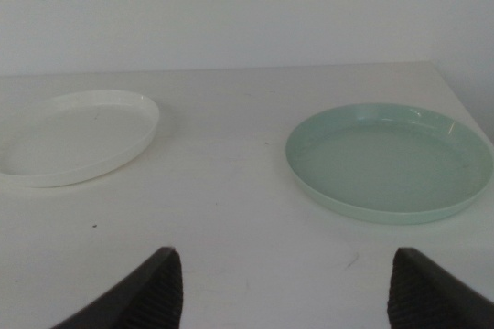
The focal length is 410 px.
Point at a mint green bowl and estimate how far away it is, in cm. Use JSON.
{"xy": [389, 162], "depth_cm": 40.3}
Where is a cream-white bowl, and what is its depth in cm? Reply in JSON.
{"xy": [69, 137], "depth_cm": 47.1}
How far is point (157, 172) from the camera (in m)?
0.41
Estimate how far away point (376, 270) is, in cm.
29.8
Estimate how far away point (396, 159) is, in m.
0.41
